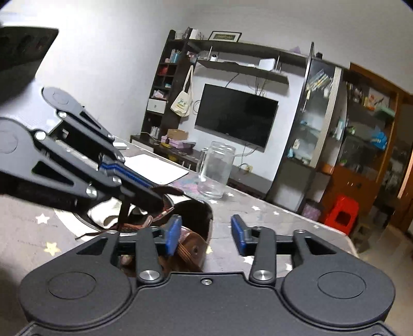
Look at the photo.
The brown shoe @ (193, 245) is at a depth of 0.17 m.
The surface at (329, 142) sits 1.77 m from the camera.
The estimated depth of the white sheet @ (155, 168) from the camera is 0.58 m.
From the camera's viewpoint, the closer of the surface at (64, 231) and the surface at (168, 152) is the surface at (64, 231).
